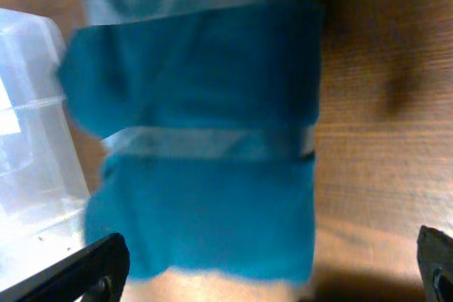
To line the gripper up with the container at (37, 193), it needs to move 28.1cm to the left.
Judging by eye, the container at (37, 193) is 34.7cm from the camera.
